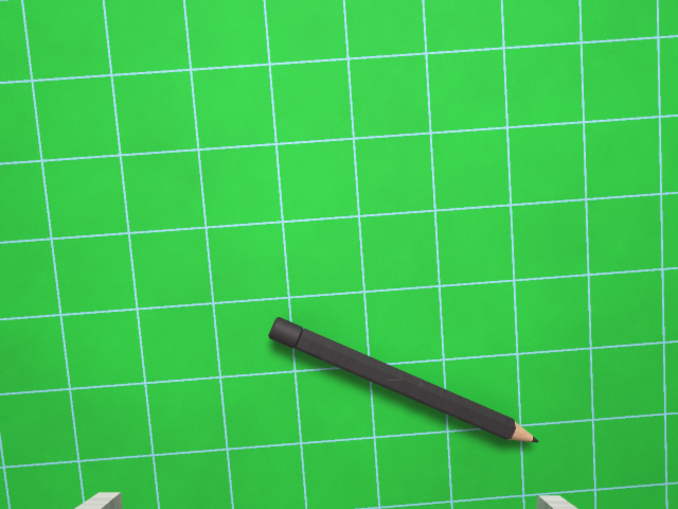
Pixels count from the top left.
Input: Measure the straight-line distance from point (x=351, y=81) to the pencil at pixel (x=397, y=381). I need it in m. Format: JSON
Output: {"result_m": 0.140}
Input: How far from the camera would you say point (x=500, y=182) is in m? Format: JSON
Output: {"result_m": 0.204}
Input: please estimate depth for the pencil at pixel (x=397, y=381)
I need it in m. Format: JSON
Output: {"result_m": 0.200}
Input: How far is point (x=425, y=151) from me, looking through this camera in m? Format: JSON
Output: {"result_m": 0.202}
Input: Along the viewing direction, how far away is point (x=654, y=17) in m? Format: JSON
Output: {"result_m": 0.200}
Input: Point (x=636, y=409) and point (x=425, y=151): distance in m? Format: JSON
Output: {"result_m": 0.164}
